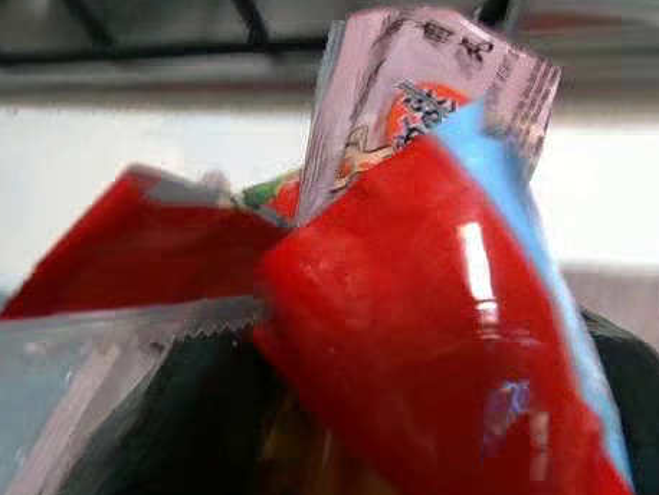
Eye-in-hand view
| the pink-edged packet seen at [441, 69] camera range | 0.088 meters. |
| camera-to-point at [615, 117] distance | 0.167 meters. |
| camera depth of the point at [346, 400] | 0.061 meters. |
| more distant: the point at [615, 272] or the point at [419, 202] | The point at [615, 272]. |
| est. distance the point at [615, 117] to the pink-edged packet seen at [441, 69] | 0.104 meters. |
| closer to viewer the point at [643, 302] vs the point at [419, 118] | The point at [419, 118]. |
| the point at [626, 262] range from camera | 0.150 meters. |
